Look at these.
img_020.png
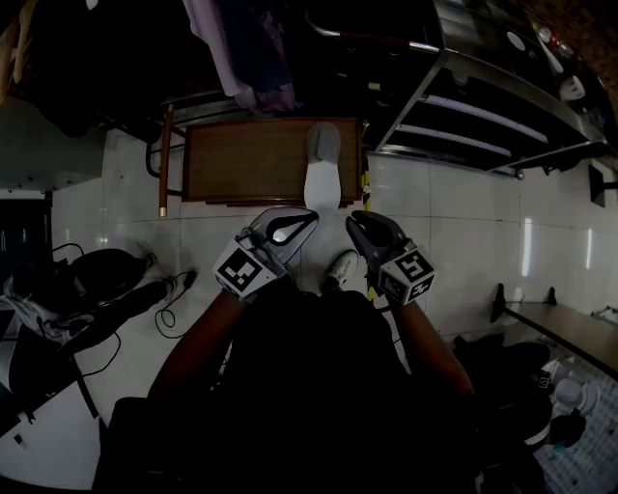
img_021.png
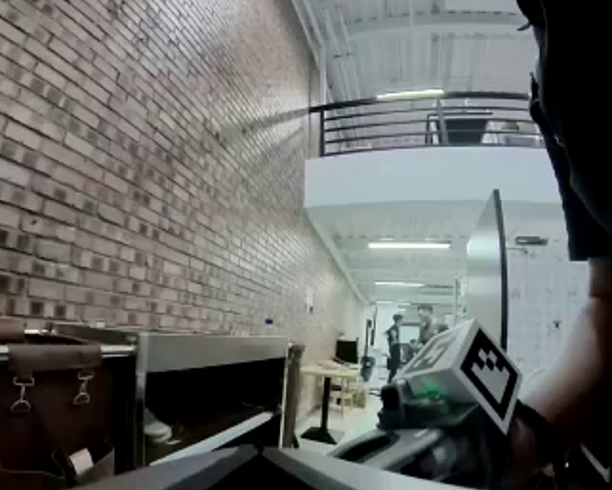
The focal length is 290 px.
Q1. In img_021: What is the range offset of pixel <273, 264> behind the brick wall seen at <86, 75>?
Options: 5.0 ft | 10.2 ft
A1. 5.0 ft

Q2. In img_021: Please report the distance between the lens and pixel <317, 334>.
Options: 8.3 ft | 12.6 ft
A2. 12.6 ft

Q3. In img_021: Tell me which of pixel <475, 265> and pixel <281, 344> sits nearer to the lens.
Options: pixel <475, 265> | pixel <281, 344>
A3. pixel <281, 344>

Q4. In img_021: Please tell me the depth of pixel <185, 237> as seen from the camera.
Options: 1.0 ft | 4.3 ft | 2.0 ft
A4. 4.3 ft

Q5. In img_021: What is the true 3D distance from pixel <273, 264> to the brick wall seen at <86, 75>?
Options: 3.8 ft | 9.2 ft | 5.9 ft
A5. 5.9 ft

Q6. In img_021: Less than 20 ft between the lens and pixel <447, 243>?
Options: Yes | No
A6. Yes

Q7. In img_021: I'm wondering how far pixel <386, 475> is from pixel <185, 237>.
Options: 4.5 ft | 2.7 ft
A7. 4.5 ft

